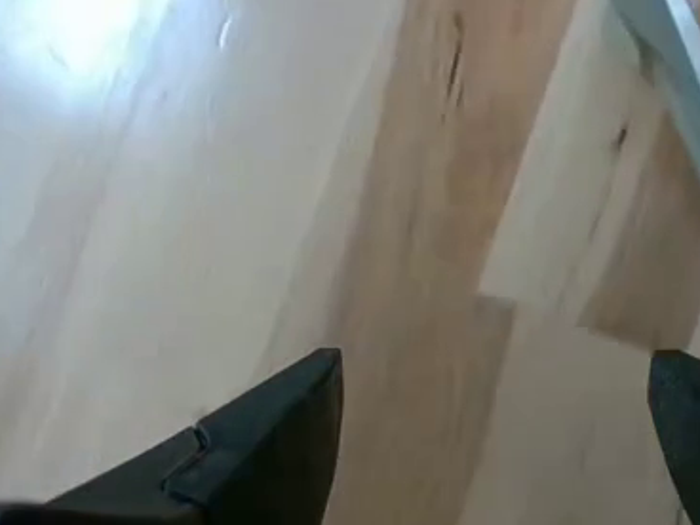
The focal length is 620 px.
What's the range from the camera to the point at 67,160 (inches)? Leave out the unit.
7.5
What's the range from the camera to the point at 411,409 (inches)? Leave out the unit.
5.3
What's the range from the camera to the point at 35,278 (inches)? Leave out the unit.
7.4
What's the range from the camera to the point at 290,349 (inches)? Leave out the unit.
5.9
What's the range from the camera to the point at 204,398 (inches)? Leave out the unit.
6.2
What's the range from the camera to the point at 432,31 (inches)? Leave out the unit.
5.9
